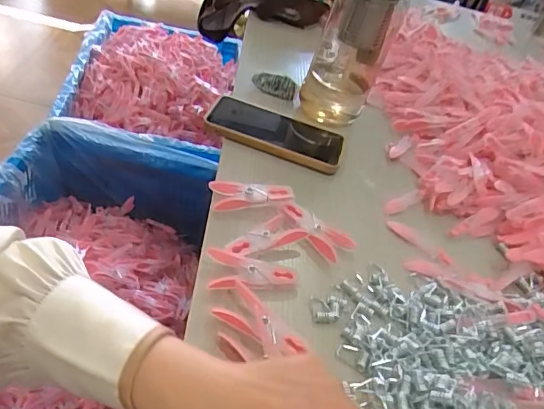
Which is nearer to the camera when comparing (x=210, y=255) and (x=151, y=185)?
(x=210, y=255)

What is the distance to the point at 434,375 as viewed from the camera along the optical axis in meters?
0.351

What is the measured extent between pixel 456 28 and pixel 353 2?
68.2cm

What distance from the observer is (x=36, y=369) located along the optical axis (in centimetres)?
28.0

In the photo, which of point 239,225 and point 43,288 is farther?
point 239,225

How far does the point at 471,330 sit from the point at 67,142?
875mm

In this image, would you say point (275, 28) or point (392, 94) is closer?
point (392, 94)

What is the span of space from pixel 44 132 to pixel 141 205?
0.265m

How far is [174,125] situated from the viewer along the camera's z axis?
1.156 m

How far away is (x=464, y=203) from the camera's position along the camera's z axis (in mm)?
533

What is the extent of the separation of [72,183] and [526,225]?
2.865ft

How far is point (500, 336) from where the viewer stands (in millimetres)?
398

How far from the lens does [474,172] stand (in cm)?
56.2

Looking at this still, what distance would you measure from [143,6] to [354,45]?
7.872ft

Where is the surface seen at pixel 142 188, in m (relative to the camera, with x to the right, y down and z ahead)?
(-0.291, -0.035, 1.042)

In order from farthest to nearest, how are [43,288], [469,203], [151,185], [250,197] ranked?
[151,185], [469,203], [250,197], [43,288]

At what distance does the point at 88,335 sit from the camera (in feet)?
0.862

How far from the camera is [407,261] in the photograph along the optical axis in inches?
18.22

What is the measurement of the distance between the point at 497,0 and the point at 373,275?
227.1cm

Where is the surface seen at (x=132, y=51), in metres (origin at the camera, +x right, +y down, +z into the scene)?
(-0.384, -0.420, 1.283)

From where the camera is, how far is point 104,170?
3.352 ft

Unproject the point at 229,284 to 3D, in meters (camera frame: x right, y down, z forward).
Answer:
(-0.034, 0.063, 0.371)

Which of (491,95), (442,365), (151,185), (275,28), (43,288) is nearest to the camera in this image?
(43,288)
